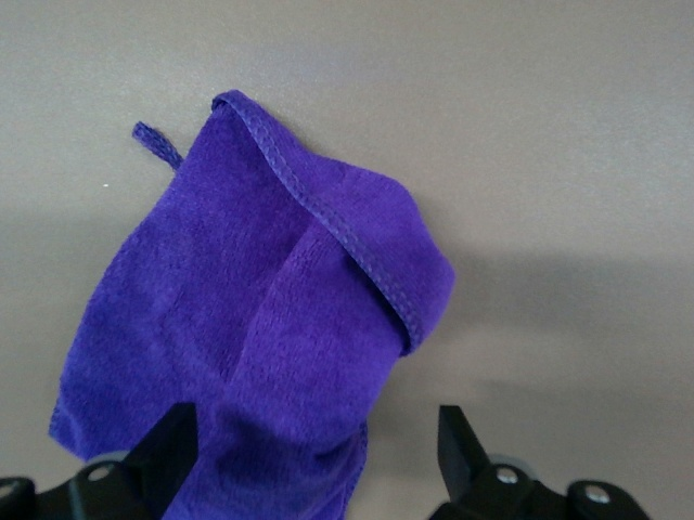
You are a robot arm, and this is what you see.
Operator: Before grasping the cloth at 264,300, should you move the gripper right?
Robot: No.
